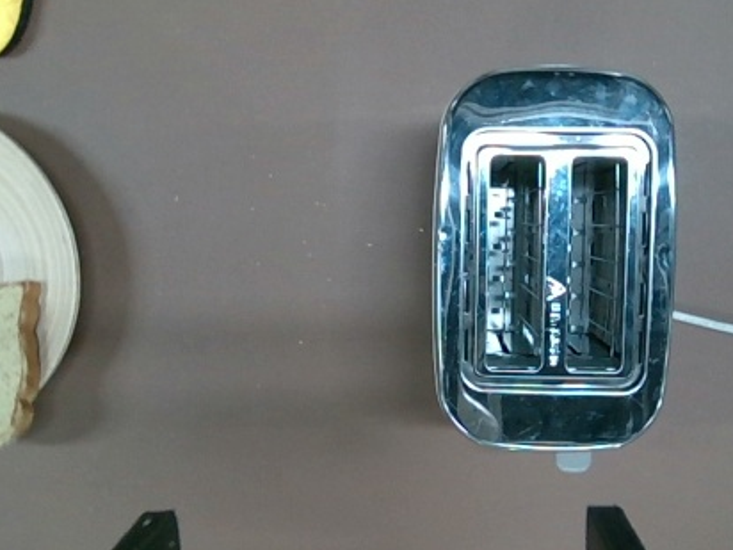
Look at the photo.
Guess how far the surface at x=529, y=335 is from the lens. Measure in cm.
48.5 cm.
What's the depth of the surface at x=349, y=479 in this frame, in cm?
65.0 cm.
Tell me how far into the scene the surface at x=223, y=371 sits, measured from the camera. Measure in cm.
65.7 cm.
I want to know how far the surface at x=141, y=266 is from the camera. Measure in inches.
26.0 in.
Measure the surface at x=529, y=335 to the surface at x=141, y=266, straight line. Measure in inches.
14.6 in.
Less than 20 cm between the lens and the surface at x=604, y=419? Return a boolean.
False
